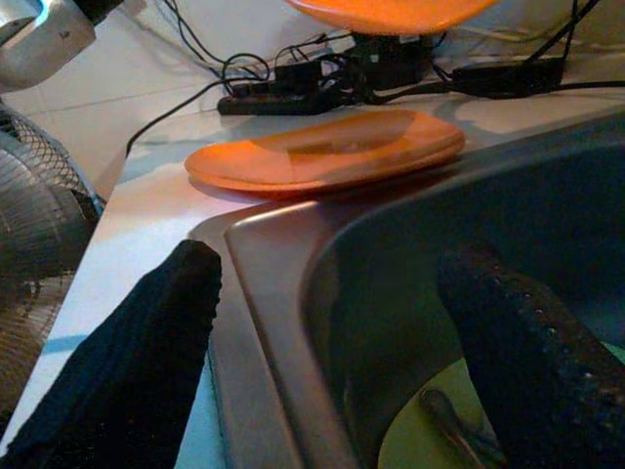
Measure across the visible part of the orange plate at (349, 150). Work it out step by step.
Actual size ≈ 21.5 cm
Edges: (203, 182), (457, 128)
Size in the image = √((457 − 203)² + (182 − 128)²) = 260 px
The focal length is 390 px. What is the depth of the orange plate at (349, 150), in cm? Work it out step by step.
Depth = focal length × actual size / size in the image = 390 × 21.5 / 260 = 32.2 cm
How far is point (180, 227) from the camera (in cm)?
28.1
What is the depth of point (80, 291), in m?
0.226
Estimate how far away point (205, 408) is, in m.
0.127
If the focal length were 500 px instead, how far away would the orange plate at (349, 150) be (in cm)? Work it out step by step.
Depth = focal length × actual size / size in the image = 500 × 21.5 / 260 = 41.3 cm
